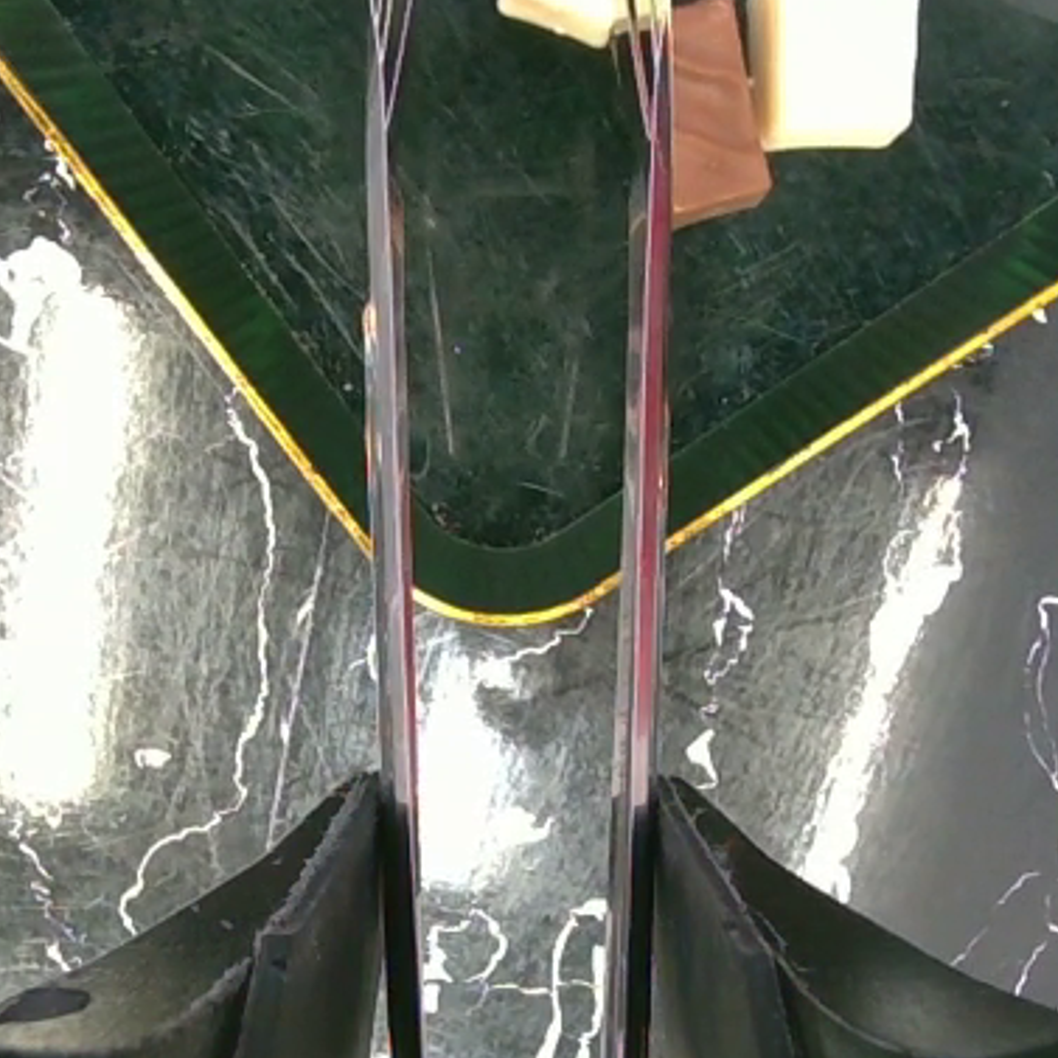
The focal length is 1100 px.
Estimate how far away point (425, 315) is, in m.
0.212
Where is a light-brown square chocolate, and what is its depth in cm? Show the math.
Location: (714, 130)
Edge pixels: (671, 112), (752, 107)
Size in pixels = sqrt((752 - 671)**2 + (112 - 107)**2) = 81 px
Real size ~ 1.4 cm
Depth = focal length * real size / size in pixels = 1100 * 1.4 / 81 = 19.0 cm
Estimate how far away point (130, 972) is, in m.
0.083
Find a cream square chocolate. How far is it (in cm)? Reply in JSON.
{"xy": [840, 57], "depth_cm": 18.6}
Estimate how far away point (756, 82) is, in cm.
19.0
